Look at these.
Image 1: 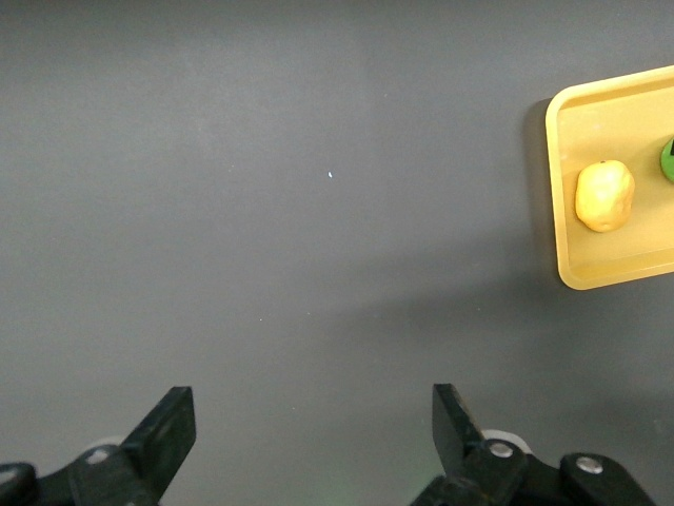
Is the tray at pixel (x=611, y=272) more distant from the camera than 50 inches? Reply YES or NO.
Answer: NO
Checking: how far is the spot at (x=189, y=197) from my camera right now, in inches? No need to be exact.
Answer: 21
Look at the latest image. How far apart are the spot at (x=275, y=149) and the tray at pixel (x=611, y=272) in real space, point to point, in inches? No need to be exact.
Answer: 19
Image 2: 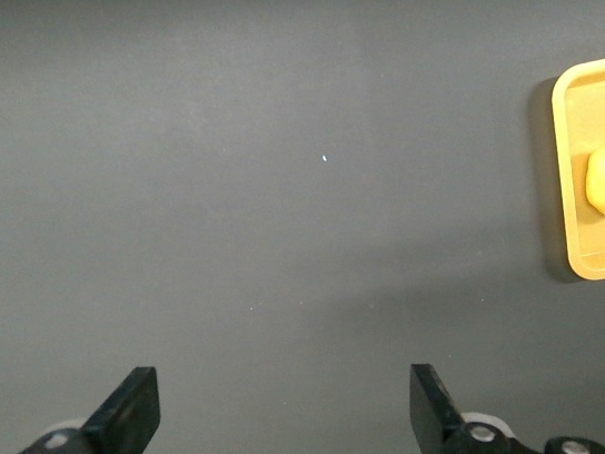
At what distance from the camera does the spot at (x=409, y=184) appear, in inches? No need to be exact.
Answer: 21
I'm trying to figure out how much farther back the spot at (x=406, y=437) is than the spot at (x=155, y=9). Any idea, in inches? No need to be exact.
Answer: 3
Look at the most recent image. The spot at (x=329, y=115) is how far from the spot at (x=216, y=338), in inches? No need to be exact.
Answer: 13
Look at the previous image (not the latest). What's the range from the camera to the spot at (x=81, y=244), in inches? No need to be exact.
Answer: 21
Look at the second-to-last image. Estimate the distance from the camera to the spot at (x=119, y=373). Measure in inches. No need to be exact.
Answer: 23
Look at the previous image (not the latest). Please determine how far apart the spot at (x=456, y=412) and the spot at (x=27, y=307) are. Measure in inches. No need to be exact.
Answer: 25
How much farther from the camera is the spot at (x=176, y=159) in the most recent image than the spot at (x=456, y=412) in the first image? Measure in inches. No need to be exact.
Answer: 17
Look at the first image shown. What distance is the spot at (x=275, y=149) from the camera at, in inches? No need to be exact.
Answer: 21
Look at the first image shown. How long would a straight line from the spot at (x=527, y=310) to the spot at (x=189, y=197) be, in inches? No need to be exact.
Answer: 19
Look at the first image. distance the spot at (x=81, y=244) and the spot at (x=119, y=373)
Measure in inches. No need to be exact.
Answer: 7
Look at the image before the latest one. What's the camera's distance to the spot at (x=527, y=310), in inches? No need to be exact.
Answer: 23
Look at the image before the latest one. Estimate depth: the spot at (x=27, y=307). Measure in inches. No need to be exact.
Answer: 22
